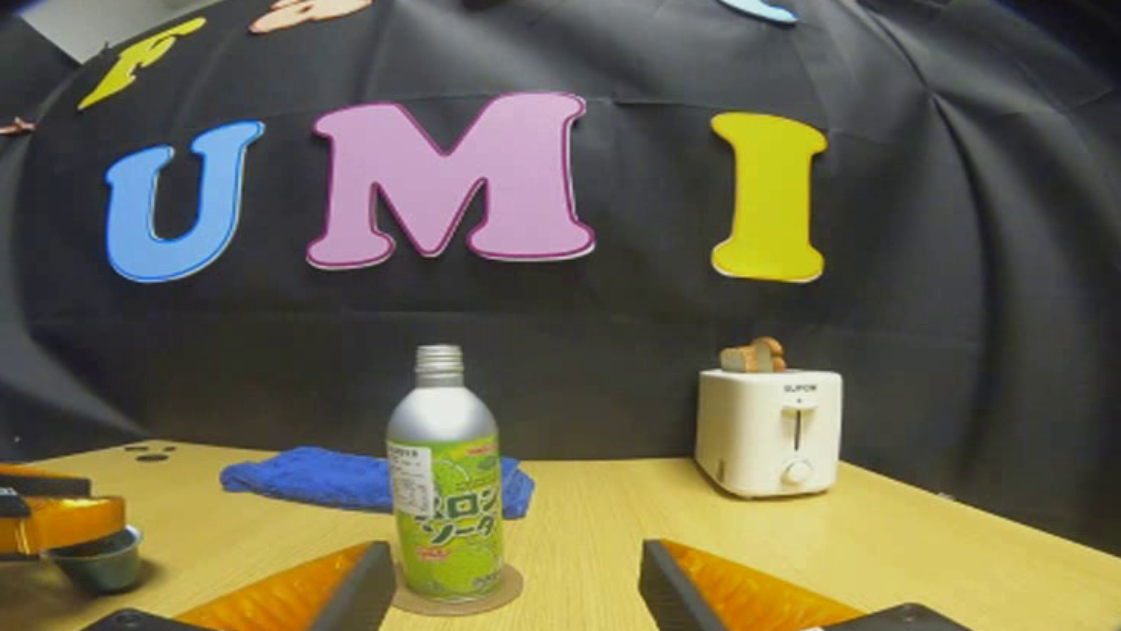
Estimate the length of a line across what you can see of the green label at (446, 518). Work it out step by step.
Actual size: about 6.4 cm
Edges: (398, 522), (500, 514)
Size in the image = sqrt((500 - 398)^2 + (522 - 514)^2) = 102 px
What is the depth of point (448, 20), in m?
0.531
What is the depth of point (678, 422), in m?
0.640
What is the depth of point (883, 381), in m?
0.575
